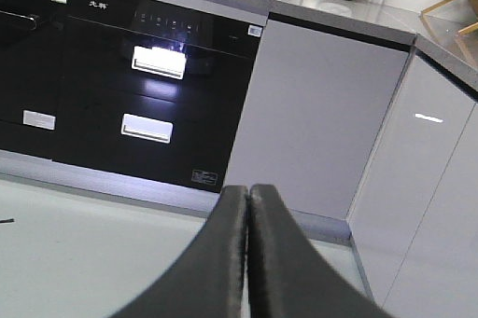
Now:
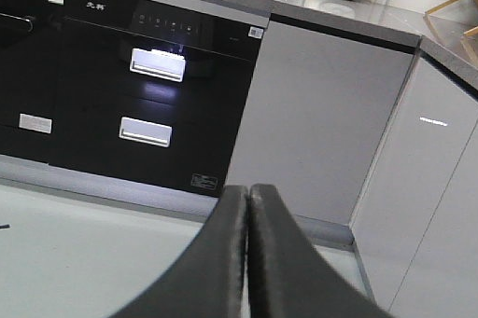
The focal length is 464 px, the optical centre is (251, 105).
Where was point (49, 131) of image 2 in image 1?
[52, 127]
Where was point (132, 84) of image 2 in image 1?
[133, 81]
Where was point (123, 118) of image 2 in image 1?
[125, 115]
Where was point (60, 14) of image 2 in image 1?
[62, 13]
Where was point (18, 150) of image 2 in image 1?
[21, 146]
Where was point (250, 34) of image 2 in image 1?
[249, 32]
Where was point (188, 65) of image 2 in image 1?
[188, 63]
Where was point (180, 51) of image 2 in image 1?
[181, 49]
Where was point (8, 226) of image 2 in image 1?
[13, 220]
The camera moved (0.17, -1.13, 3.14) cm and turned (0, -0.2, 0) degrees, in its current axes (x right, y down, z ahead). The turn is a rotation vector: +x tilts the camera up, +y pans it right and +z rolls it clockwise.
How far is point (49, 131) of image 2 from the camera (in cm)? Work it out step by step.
In image 1: (52, 127)
Lens distortion: small
Without the rotation = (52, 127) rotated by (0, 0.2, 0) degrees = (54, 127)
Disparity in x = 54 - 49 = 5 px, too small to triangulate
Estimated depth ≈ 155.2 cm
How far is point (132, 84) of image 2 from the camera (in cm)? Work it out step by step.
In image 1: (133, 81)
Lens distortion: small
Without the rotation = (133, 81) rotated by (0, 0.2, 0) degrees = (135, 81)
Disparity in x = 135 - 132 = 3 px, too small to triangulate
Estimated depth ≈ 149.0 cm
